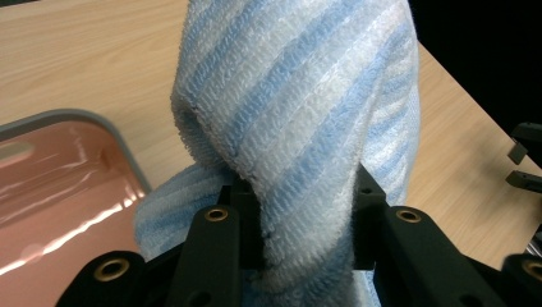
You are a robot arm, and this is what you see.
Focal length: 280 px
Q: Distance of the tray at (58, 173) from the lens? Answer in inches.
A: 9.6
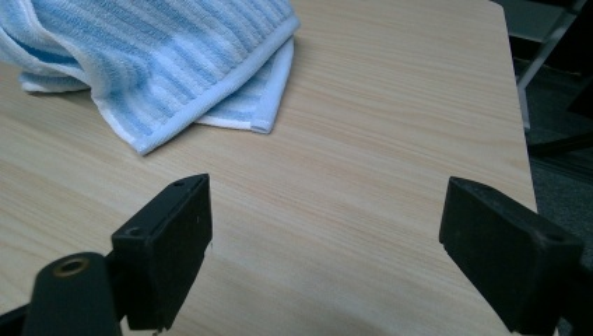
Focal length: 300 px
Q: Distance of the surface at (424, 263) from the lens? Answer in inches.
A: 5.7
